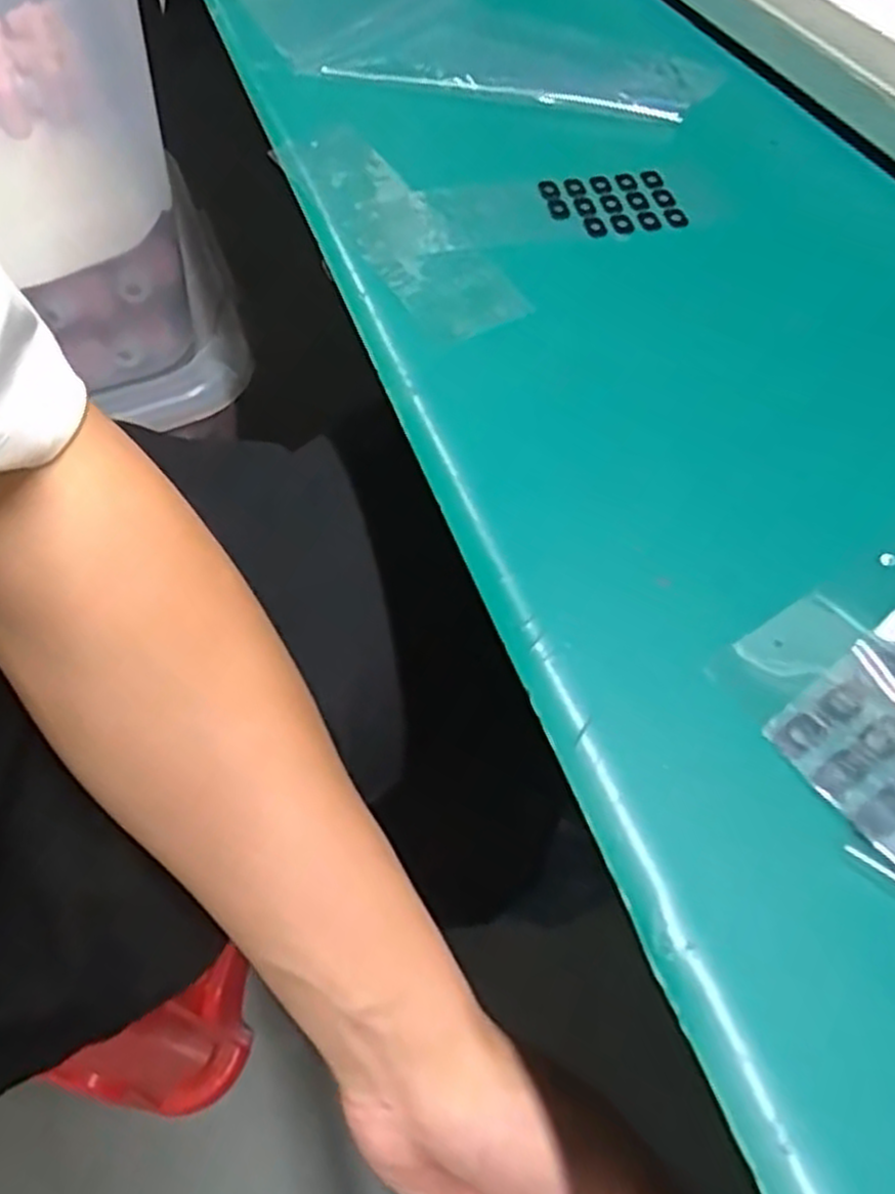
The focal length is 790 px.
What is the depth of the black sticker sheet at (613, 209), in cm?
31.1
